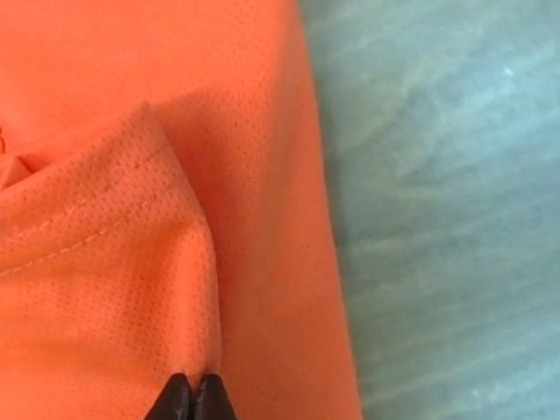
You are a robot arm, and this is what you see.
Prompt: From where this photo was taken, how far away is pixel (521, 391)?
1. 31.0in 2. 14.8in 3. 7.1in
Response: 3

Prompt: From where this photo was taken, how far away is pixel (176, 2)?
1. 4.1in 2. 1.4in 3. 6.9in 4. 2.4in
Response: 3

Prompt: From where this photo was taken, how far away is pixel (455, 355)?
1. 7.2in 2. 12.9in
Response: 1

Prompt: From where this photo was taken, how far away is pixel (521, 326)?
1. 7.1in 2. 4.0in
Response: 1

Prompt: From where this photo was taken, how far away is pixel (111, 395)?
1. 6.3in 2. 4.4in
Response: 1

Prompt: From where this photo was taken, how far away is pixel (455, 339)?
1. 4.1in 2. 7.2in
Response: 2

